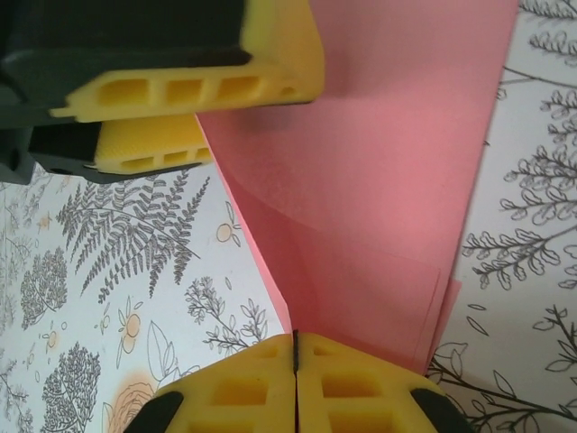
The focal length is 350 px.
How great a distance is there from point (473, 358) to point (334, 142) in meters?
0.076

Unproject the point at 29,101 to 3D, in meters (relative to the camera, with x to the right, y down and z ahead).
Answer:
(-0.046, -0.020, 0.061)

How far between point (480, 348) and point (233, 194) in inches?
3.80

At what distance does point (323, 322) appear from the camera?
107 millimetres

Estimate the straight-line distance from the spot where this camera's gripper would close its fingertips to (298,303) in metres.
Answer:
0.020

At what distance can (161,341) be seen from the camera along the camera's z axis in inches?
5.91

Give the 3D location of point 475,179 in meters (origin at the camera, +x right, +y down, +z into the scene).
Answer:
(0.050, -0.010, 0.095)

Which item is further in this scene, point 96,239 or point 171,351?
point 96,239

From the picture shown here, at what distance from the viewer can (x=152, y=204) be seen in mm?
182

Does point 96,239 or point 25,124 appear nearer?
point 25,124

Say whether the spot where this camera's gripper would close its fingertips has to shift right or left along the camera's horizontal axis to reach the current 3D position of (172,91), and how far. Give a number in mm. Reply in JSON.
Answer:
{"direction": "left", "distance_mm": 27}

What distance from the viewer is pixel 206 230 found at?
0.501 ft

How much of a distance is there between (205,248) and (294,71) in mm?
92

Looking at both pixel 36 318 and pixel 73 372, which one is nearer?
pixel 73 372

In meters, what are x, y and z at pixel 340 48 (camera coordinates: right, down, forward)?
(0.018, -0.062, 0.128)

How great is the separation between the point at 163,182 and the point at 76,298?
0.090 m

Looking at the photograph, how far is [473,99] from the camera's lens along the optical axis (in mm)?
101

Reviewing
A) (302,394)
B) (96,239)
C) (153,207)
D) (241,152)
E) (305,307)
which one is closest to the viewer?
(302,394)

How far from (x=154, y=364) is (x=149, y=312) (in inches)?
0.92

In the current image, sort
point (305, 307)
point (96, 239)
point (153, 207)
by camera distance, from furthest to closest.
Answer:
point (96, 239) → point (153, 207) → point (305, 307)

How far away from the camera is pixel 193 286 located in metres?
0.148

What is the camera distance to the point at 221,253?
144 mm

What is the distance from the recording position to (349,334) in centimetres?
10.2

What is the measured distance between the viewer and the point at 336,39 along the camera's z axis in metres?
0.130

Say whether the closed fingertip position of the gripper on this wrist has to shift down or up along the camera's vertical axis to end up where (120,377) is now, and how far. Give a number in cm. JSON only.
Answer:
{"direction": "down", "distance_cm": 3.8}

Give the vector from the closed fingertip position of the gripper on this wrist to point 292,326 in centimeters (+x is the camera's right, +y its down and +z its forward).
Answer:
(-0.1, -0.2, 1.4)

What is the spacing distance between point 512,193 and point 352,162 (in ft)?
0.155
